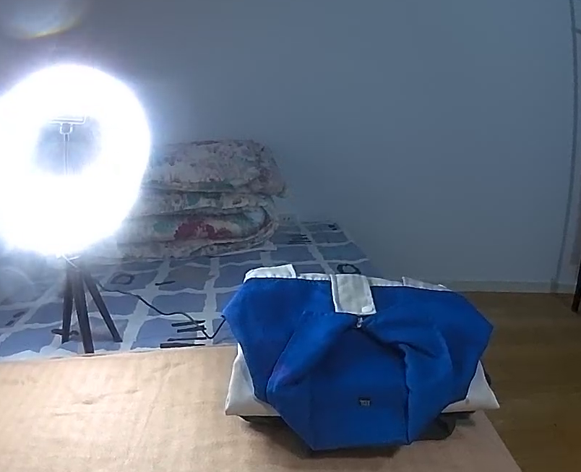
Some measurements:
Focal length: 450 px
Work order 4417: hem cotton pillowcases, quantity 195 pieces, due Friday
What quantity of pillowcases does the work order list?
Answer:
195 pieces
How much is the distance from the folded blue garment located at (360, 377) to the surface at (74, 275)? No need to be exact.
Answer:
approx. 494 mm
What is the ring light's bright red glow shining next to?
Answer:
The ring light's glow is white, not red, and it shines next to a stack of floral bedding.
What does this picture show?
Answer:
A blue and white fabric item rests on a tan surface, with a lit ring light on a tripod, a bed and a stack of floral bedding behind it.
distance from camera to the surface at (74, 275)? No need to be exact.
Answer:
approx. 673 mm
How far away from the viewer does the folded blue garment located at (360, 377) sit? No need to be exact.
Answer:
approx. 447 mm
